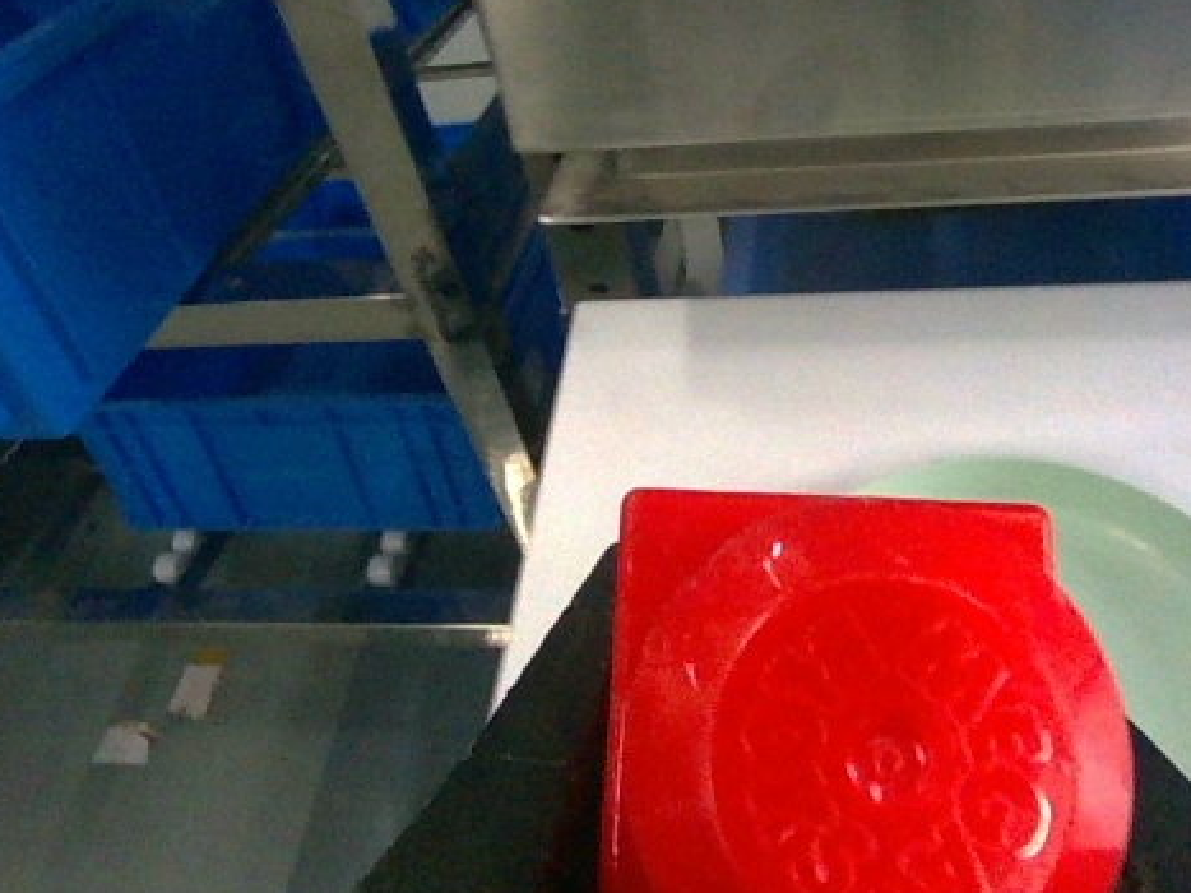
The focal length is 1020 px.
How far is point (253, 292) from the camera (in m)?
0.636
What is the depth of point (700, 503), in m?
0.078
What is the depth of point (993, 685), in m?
0.061
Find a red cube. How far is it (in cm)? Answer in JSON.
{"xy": [855, 728], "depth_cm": 6.1}
